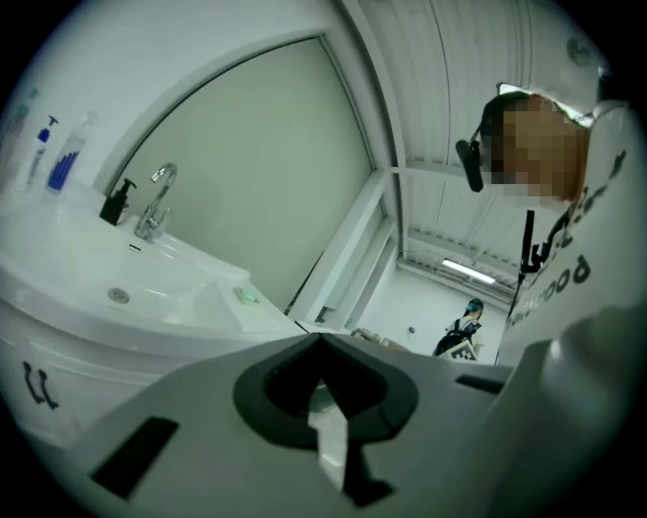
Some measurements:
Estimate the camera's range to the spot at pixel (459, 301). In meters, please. Roughly 3.12 meters
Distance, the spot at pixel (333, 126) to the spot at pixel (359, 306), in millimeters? Roughly 2866 millimeters
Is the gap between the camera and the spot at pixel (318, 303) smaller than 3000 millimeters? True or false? True
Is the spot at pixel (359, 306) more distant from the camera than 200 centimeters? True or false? True
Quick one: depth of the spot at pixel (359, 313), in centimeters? Roughly 288 centimeters
